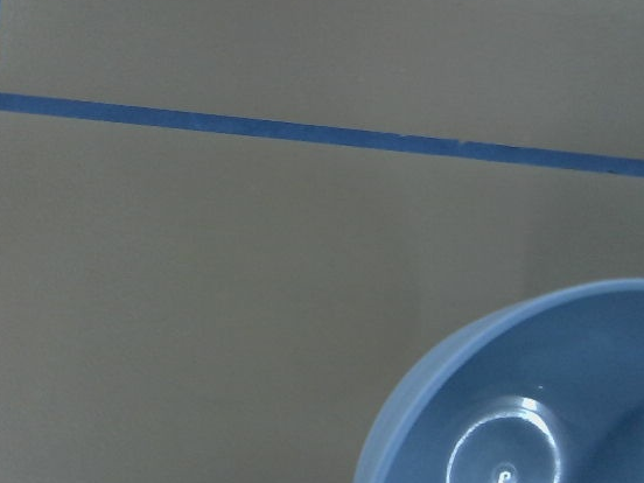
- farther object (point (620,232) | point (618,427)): point (620,232)
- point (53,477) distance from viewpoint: 292 millimetres
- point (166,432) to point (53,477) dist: 67 millimetres
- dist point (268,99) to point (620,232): 212 millimetres
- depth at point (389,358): 302 millimetres
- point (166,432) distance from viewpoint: 295 millimetres
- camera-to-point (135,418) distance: 295 millimetres
